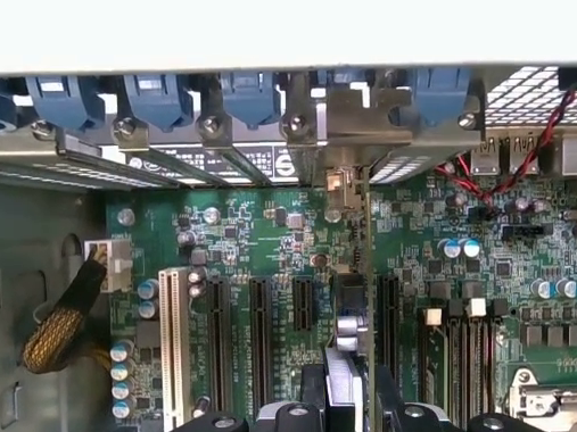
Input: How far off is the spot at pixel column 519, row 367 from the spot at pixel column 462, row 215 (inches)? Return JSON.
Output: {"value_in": 3.2}
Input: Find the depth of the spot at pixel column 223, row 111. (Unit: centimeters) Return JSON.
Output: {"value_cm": 10.7}
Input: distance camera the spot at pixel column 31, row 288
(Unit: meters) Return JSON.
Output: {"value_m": 0.177}
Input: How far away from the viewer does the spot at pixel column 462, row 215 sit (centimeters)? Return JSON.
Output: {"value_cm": 21.1}
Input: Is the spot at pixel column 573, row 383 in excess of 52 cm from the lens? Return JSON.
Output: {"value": false}
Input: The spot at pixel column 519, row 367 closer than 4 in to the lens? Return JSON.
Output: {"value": false}
